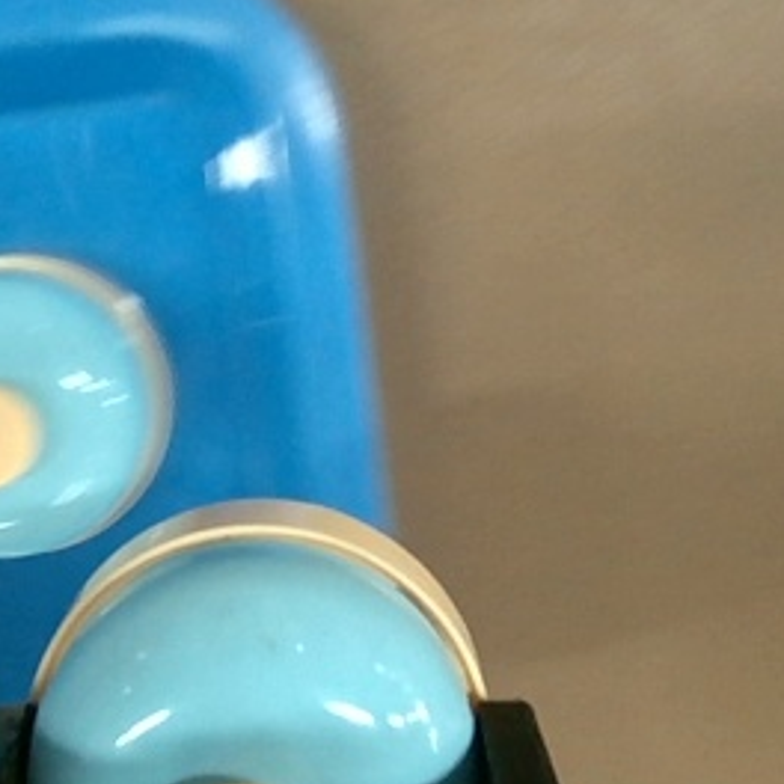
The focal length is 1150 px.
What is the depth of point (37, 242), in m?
0.249
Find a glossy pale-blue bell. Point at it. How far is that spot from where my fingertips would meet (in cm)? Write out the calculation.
Where the fingertips would meet: at (255, 752), depth ≈ 16.4 cm
Glossy pale-blue bell: at (236, 761), depth ≈ 12.4 cm
Forward = object depth - fingertip depth = 12.4 - 16.4 = -4.0 cm
Right of the fingertips ≈ 0.1 cm
Down from the fingertips ≈ -1.4 cm
Total distance = √(forward² + right² + down²) = √((-4.0)² + 0.1² + (-1.4)²) = 4.2 cm
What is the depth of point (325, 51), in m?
0.251
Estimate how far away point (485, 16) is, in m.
0.253
